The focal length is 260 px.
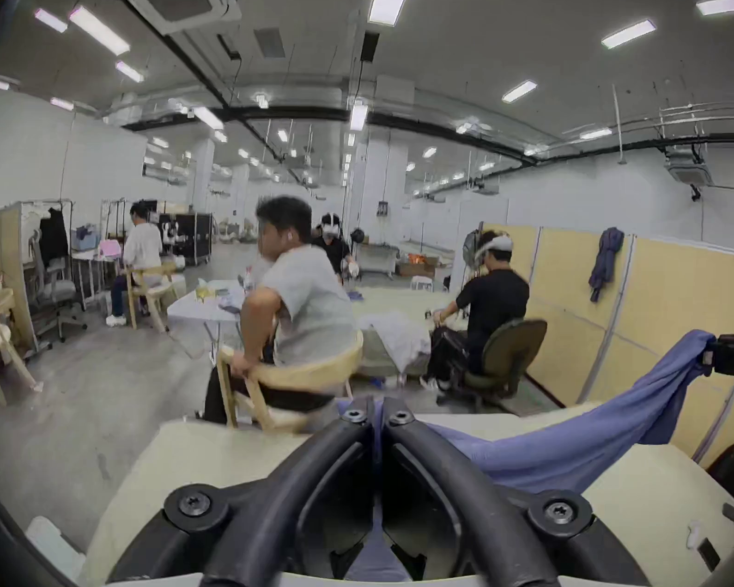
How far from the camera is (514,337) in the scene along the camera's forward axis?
1.177 metres

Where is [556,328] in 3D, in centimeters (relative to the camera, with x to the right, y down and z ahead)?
(149.8, 29.5, 172.2)

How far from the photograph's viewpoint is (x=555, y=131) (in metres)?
5.669

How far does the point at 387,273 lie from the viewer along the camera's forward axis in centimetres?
624.3

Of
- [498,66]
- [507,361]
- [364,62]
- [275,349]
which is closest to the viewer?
[275,349]

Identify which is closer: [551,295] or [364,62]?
[551,295]

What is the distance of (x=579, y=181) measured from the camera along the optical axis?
4.967m

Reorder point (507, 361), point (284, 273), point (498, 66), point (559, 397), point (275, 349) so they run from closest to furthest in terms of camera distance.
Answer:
point (284, 273) < point (275, 349) < point (507, 361) < point (559, 397) < point (498, 66)

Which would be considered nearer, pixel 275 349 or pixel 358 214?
pixel 275 349

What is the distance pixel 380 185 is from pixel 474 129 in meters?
3.045

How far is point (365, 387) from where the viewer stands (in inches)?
72.22

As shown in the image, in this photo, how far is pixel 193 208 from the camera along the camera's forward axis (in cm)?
632.9

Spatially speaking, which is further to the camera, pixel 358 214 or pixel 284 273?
pixel 358 214

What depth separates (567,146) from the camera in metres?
4.996

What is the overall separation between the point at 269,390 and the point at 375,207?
568.7 centimetres

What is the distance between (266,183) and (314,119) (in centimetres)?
275.4

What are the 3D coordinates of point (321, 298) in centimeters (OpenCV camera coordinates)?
(-15.3, 1.7, 87.3)

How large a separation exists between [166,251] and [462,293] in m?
5.831

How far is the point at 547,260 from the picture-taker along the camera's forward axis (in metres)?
1.898

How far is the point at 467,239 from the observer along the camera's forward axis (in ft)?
9.467

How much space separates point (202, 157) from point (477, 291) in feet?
26.534

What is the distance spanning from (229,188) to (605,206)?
10.275 m

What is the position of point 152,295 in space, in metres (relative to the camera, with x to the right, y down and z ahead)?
(-2.167, 0.045, 2.088)
